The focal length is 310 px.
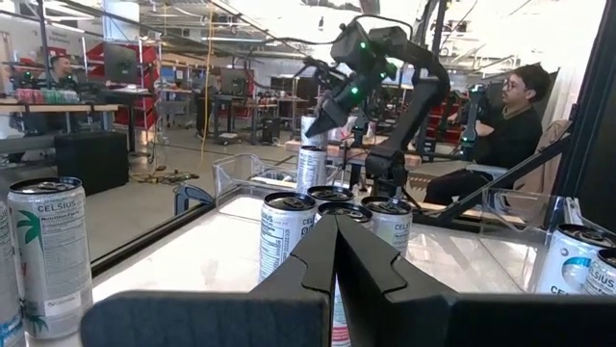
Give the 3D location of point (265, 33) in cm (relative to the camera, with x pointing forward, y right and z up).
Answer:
(457.3, -65.9, 209.7)

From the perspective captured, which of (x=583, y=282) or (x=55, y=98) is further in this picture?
(x=55, y=98)

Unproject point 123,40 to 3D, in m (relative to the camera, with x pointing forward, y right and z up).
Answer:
(4.305, -2.596, 1.893)

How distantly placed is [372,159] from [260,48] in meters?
4.558

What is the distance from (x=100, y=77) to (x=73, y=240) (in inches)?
184.89

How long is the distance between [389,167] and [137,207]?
10.143 feet

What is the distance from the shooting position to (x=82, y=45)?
12.959ft

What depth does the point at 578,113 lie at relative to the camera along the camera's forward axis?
23.77 inches

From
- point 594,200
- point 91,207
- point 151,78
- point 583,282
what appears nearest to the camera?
point 583,282

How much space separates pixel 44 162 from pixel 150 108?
1443mm

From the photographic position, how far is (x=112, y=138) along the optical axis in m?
3.497

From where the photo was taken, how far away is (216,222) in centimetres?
63.6

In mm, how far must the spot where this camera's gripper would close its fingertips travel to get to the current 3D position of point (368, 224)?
195

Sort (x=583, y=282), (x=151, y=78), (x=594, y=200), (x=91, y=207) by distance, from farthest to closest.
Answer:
1. (x=151, y=78)
2. (x=91, y=207)
3. (x=594, y=200)
4. (x=583, y=282)

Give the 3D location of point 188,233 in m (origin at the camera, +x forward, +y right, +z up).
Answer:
(0.578, -0.226, -0.107)

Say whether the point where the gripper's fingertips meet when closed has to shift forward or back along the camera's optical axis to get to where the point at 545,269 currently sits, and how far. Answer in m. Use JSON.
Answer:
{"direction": "forward", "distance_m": 0.206}

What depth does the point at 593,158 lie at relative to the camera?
60.9 centimetres

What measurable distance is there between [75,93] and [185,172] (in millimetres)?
1458

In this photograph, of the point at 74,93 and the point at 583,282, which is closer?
the point at 583,282

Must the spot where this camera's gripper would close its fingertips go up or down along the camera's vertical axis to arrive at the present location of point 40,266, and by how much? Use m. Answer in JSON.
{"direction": "down", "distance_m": 0.066}

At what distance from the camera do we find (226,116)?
501.1 cm

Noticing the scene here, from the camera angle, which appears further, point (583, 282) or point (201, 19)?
point (201, 19)

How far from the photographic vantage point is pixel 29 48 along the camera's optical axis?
3.459 meters

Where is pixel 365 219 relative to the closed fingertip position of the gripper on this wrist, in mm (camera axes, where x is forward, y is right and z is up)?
(190, 43, -22)

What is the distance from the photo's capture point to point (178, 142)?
4.849 metres

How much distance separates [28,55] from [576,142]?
4826mm

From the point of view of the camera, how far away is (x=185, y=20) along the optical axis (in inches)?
181.11
